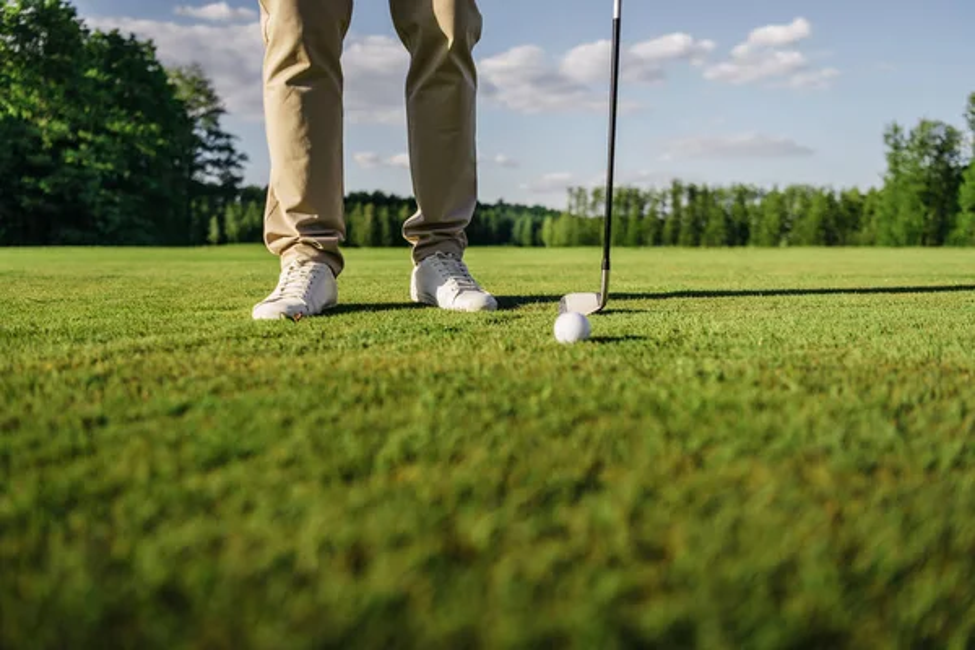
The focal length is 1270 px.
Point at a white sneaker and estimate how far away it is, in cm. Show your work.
Pixel: (449, 285)
Edges: (413, 270), (496, 306)
Size in pixels = sqrt((496 - 413)^2 + (306 - 270)^2) = 90 px
Physical size ≈ 17.0 cm
Distance = focal length * physical size / size in pixels = 1270 * 17.0 / 90 = 239.9 cm
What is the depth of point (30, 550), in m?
1.22
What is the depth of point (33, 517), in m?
1.25
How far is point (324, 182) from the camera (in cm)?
233.2
